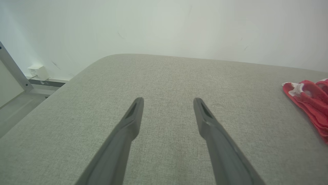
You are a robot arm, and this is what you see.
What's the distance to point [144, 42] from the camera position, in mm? 596 mm.
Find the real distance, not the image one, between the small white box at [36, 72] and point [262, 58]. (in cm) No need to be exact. 132 cm.
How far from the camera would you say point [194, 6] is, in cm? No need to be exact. 48 cm.
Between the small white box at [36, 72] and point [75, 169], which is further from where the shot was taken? The small white box at [36, 72].
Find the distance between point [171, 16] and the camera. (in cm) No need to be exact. 51 cm.
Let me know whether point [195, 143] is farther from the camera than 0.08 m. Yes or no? Yes.
